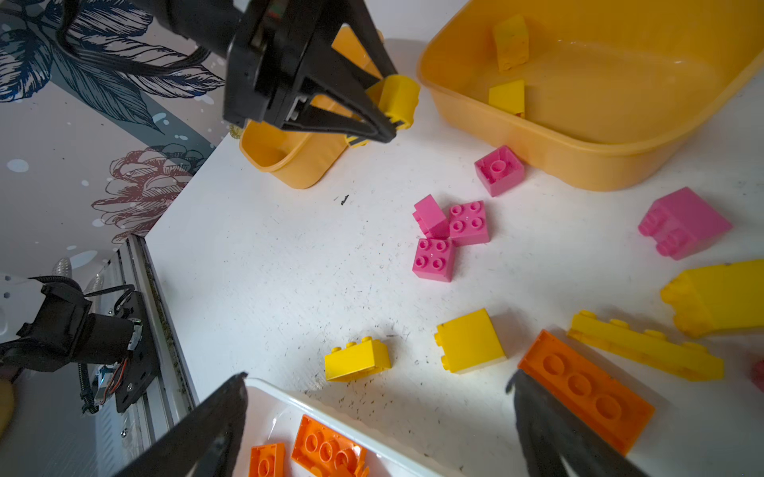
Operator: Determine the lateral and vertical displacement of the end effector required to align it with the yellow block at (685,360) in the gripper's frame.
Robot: Shift 162 millimeters to the right and 32 millimeters down.
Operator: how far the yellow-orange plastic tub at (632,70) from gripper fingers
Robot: Around 338 millimeters, I'd say.
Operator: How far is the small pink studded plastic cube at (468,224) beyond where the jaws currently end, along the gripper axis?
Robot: About 156 millimeters along the axis.
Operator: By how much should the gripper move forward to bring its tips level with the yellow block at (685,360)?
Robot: Close to 34 millimeters.
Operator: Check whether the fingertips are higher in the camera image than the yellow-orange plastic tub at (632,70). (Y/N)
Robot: N.
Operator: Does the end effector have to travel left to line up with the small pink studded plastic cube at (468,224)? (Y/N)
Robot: N
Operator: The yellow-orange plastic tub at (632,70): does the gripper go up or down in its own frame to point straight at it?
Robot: Move the gripper up.
